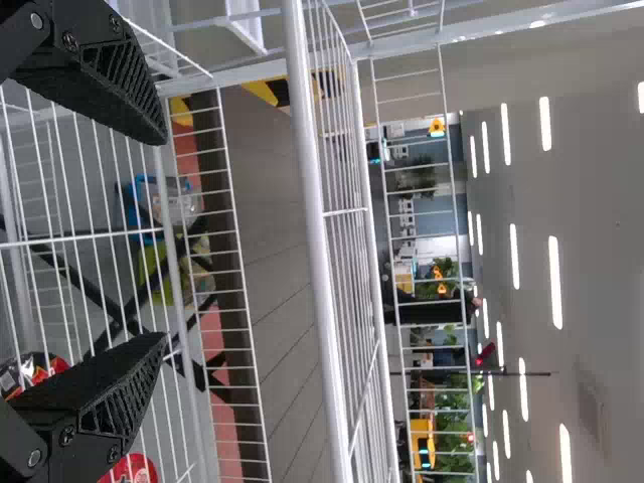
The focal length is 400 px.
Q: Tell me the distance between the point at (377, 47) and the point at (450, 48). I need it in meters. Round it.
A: 1.1 m
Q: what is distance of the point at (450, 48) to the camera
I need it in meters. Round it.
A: 1.4 m
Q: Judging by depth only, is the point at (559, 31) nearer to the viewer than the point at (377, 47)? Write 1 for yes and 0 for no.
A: 0
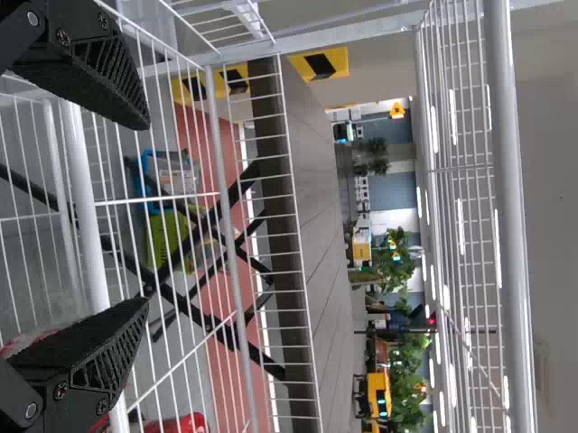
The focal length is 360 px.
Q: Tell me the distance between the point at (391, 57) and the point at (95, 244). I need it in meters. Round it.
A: 1.4 m
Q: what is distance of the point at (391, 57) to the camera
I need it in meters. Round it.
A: 1.4 m
